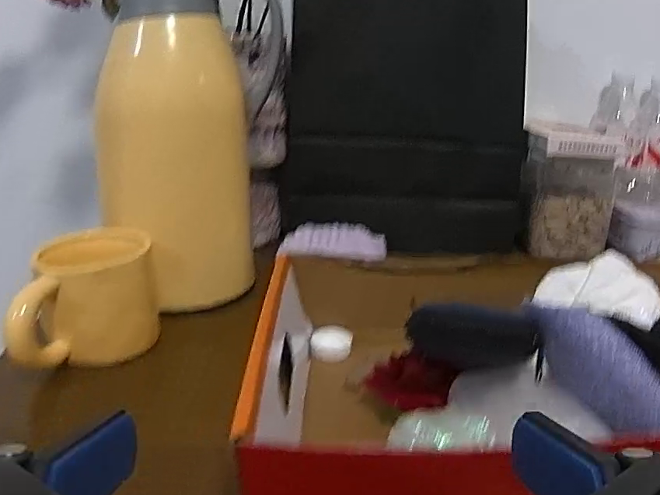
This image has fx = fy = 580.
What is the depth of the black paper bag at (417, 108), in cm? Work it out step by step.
True size ≈ 25.8 cm
Opposite edges: (285, 102), (524, 114)
Size in the image = √((524 − 285)² + (114 − 102)²) = 239 px
Distance from the camera = focal length × true size ÷ size in the image = 580 × 25.8 ÷ 239 = 62.6 cm
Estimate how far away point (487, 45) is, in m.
0.561
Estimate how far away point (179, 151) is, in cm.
45.2
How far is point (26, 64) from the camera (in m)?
0.689
